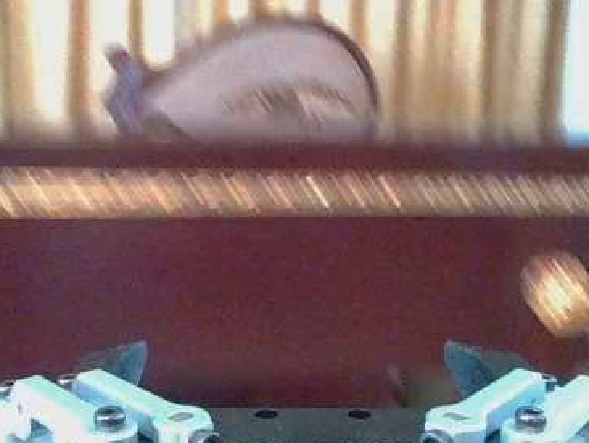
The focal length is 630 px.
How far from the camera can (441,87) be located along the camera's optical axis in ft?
8.56

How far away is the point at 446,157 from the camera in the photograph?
0.37 metres

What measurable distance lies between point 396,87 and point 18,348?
236.5 cm

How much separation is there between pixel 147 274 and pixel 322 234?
104mm

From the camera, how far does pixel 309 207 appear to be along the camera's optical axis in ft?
1.20

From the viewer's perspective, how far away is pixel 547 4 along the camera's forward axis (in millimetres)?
2598

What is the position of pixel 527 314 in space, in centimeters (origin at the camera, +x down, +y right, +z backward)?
(5.9, 14.7, -40.5)

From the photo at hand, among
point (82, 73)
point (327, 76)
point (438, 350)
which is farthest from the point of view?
point (82, 73)

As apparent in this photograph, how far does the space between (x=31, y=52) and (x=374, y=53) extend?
1.32 m

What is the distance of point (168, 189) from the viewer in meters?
0.35

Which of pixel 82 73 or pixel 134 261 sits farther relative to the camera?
pixel 82 73

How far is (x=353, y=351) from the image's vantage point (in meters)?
0.39

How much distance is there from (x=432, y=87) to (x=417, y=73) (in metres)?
0.09

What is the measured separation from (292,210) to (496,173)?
12.3cm

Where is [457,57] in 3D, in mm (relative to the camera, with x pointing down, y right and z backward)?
(-672, 665, -2585)

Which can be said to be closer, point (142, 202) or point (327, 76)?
point (142, 202)

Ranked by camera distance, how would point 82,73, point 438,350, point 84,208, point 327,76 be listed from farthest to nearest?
point 82,73, point 327,76, point 438,350, point 84,208

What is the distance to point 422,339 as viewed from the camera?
1.308 ft

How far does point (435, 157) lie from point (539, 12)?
8.383ft

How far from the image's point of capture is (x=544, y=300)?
40.3 centimetres

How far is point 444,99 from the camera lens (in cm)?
262.4

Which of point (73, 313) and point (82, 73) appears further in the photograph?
point (82, 73)

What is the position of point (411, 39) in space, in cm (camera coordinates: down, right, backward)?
(-73.4, 46.9, -254.4)
